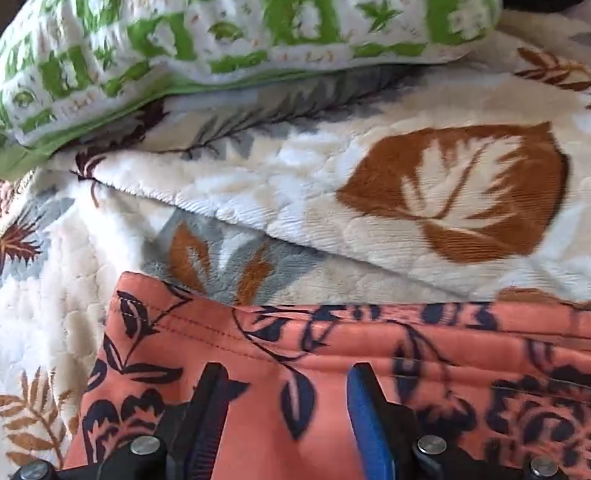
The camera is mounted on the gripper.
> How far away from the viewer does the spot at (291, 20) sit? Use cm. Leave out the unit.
20.3
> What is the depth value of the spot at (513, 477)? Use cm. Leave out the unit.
6.2
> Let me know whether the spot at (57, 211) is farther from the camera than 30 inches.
No
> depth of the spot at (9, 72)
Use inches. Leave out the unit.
9.3
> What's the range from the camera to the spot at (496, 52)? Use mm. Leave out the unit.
249
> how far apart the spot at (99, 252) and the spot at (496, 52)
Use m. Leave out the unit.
0.338
